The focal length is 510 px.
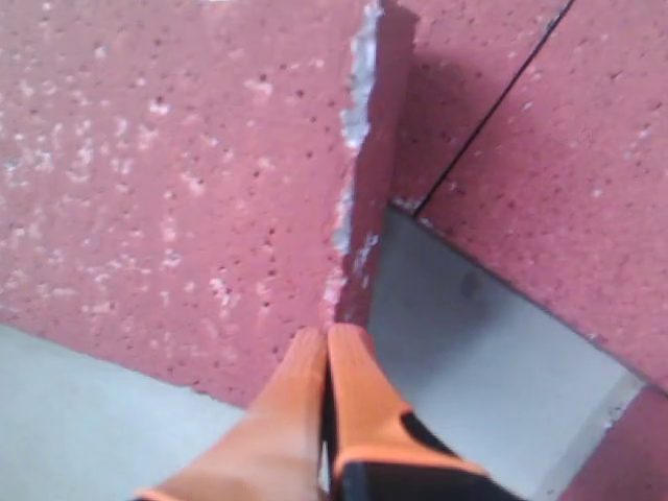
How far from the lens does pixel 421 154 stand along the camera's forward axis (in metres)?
0.167

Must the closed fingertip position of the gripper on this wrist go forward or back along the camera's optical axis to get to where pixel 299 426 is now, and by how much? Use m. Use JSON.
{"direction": "back", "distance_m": 0.044}

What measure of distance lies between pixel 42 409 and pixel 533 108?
0.245m

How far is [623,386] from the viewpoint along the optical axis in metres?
0.201

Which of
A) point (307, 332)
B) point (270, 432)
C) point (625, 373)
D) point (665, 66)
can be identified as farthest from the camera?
point (625, 373)

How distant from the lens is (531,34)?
0.535 ft

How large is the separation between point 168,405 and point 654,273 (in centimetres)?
19.7

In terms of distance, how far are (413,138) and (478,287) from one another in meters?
0.076

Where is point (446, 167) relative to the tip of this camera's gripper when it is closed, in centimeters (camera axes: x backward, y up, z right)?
(-4.6, 5.1, 3.7)

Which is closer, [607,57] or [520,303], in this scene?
[607,57]

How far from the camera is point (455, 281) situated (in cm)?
21.1

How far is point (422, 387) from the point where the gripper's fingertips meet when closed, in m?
0.106

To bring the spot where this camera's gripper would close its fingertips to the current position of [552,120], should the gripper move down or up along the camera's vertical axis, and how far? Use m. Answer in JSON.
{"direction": "up", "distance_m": 0.066}

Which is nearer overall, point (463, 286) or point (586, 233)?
point (586, 233)

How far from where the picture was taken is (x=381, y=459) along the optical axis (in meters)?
0.068

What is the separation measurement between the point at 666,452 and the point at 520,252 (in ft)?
0.251

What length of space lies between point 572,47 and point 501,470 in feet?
0.527

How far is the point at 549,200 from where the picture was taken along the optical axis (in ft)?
0.531

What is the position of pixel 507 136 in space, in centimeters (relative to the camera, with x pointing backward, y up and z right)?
(-16.4, 2.9, 5.5)

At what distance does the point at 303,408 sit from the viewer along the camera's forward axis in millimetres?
81

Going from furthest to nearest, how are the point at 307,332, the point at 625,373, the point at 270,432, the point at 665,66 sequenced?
1. the point at 625,373
2. the point at 665,66
3. the point at 307,332
4. the point at 270,432

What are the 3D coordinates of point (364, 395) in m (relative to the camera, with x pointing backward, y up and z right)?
(-0.086, -0.028, 0.005)

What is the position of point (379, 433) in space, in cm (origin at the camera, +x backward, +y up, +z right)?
(-7.5, -3.0, 0.7)

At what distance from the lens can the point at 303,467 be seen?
0.065 meters

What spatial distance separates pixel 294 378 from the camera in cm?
9.0

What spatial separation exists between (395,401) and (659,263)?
0.116 metres

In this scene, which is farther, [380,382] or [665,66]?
[665,66]
